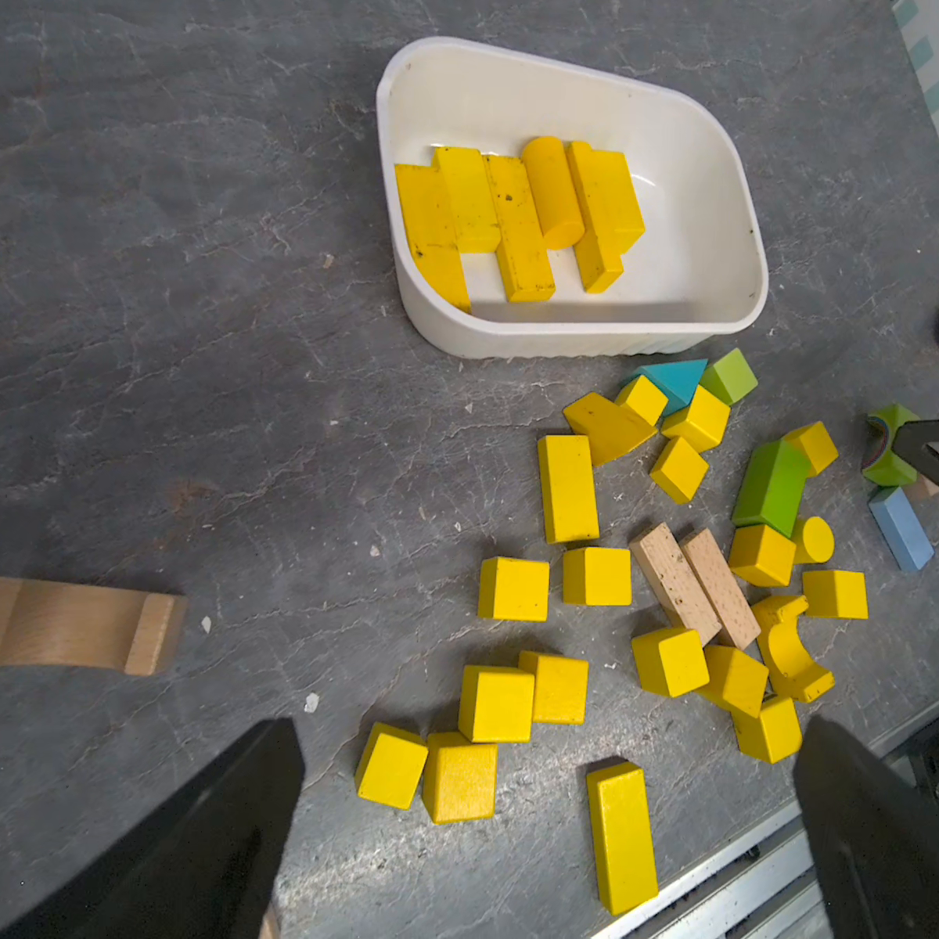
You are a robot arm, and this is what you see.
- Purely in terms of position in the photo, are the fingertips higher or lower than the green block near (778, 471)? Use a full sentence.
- In the photo, the fingertips appear lower than the green block near (778, 471).
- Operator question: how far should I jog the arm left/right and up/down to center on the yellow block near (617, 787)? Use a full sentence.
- The gripper is lined up with the yellow block near (617, 787) once it moves 4.1 cm right and 19.3 cm down.
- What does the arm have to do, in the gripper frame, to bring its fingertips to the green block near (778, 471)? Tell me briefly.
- Shift 16.6 cm right, 8.6 cm down and 26.0 cm forward.
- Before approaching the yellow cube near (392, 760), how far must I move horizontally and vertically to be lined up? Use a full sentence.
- Centering the claw on the yellow cube near (392, 760) means moving it 6.8 cm left and 13.5 cm down.
